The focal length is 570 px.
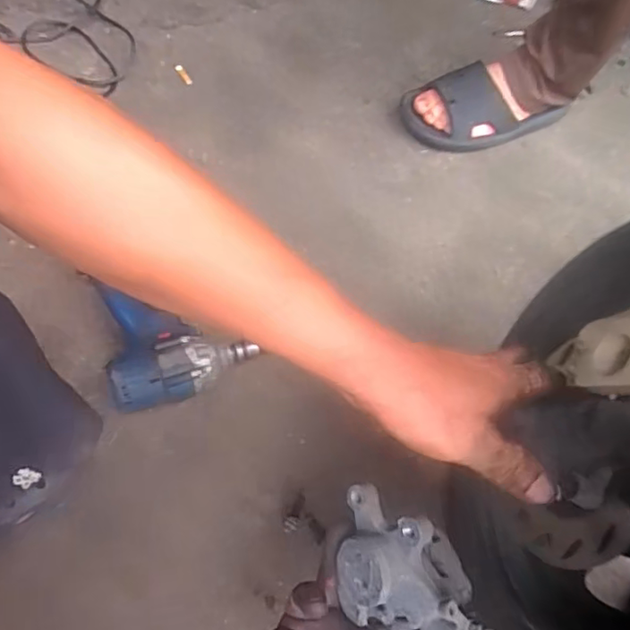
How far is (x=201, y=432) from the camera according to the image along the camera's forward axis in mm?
592

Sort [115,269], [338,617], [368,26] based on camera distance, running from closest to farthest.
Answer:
1. [115,269]
2. [338,617]
3. [368,26]

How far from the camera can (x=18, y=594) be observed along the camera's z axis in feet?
1.691

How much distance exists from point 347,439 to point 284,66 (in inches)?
24.35

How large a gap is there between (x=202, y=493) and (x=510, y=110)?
2.133 feet

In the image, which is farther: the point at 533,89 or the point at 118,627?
the point at 533,89

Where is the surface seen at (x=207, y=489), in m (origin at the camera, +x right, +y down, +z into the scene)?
(-0.107, 0.175, 0.565)

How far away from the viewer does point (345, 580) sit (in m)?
0.345

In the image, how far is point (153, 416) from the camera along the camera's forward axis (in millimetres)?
595

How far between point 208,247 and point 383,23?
2.827 ft

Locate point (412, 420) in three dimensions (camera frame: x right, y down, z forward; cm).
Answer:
(5.0, 5.5, 29.4)

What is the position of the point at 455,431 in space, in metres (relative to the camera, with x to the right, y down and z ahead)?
(0.073, 0.060, 0.292)

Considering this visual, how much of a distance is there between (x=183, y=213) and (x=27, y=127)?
6.5 centimetres

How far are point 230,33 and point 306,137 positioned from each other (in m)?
0.275

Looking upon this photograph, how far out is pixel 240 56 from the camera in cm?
91.9

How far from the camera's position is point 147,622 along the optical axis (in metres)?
0.511

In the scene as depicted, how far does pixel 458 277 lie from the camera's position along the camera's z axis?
2.341ft

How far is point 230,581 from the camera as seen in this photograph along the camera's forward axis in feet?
1.729

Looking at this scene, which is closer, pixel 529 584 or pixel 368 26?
pixel 529 584

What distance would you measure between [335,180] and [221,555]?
1.589 ft

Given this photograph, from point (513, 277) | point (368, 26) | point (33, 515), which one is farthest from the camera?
point (368, 26)

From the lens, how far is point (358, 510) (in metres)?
0.352
